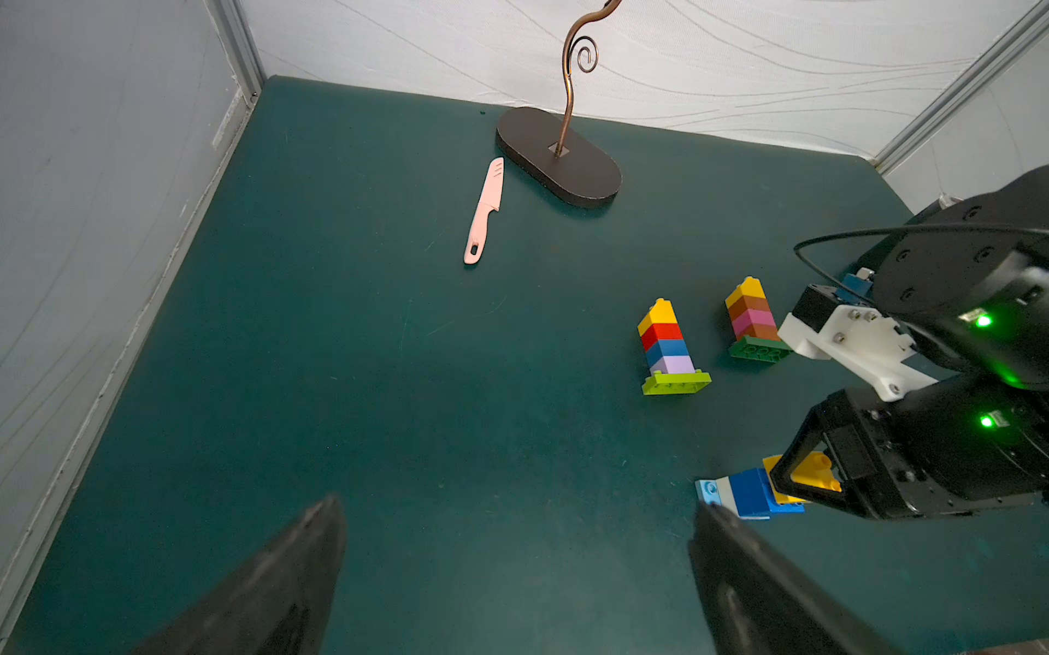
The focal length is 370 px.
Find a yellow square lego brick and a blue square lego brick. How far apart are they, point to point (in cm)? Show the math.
Yellow square lego brick: at (661, 312), depth ≈ 41.5 cm
Blue square lego brick: at (668, 346), depth ≈ 39.2 cm
Difference across the image ≈ 3.5 cm
Depth difference = 41.5 - 39.2 = 2.3 cm
Total distance = √(difference across the image² + depth difference²) = √(3.5² + 2.3²) = 4.2 cm
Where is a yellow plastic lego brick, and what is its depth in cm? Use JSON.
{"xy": [814, 474], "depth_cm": 26.4}
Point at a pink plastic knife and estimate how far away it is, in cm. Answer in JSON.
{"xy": [493, 183], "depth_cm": 51.6}
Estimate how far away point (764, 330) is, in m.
0.427
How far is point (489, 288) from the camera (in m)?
0.430
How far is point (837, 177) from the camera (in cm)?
68.3
